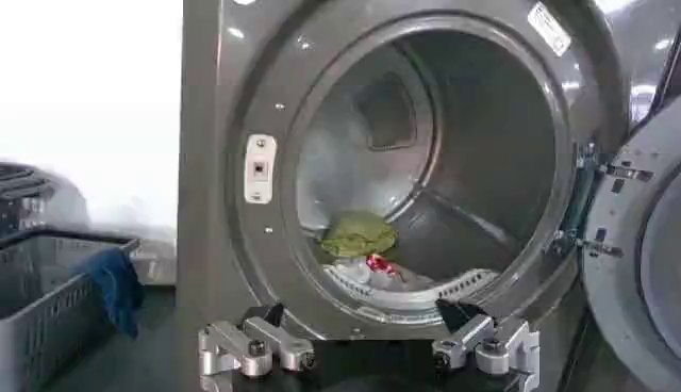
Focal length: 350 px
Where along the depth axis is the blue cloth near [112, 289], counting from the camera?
Close to 97 millimetres.
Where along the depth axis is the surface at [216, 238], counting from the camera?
Close to 55 millimetres.
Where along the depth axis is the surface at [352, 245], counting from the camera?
Close to 125 millimetres.
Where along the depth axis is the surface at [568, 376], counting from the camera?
Close to 80 millimetres.
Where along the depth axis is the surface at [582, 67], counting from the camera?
Close to 64 millimetres.
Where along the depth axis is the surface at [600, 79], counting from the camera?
Close to 65 millimetres.
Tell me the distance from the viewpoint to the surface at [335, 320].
I'd say 66 millimetres.
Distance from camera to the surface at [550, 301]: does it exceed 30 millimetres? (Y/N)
Y
